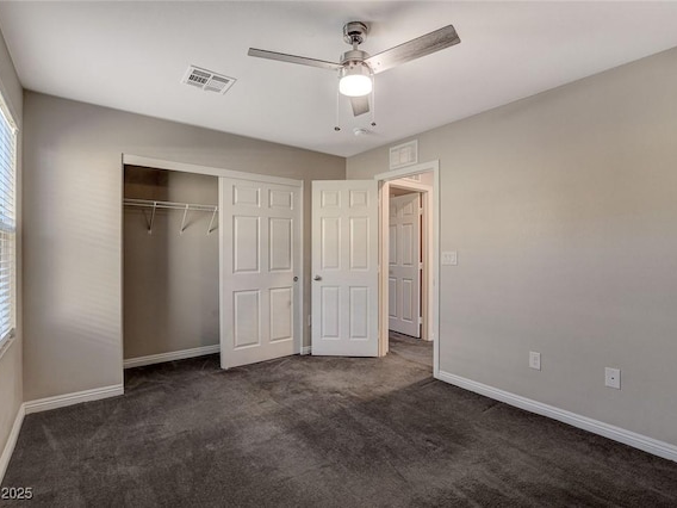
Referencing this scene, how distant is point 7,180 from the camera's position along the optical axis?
7.91ft

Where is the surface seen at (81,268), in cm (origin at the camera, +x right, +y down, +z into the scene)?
(-206, 12, 300)

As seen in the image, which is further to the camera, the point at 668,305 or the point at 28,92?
the point at 28,92

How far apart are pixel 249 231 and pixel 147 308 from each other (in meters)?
1.39

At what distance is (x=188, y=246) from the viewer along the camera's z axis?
4300 mm

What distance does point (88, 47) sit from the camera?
2.23 m

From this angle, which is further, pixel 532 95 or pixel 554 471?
pixel 532 95

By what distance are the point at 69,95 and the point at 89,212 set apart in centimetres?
91

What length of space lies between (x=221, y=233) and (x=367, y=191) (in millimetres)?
1690

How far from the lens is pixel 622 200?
2334mm

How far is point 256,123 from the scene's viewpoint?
11.5 feet

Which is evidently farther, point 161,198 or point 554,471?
point 161,198

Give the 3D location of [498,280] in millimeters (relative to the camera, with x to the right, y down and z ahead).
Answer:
(1341, 223, 3040)

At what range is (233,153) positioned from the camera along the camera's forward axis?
3829 millimetres

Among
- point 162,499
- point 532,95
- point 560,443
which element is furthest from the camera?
point 532,95

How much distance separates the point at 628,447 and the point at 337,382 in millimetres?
2169

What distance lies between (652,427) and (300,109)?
3.34 m

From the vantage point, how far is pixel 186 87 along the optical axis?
2.76 m

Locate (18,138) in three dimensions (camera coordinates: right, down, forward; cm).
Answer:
(-229, -83, 269)

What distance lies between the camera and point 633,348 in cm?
228

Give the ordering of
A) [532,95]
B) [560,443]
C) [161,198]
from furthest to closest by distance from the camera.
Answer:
[161,198] → [532,95] → [560,443]

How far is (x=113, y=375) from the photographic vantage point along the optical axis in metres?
3.14

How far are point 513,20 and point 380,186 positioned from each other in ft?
7.90
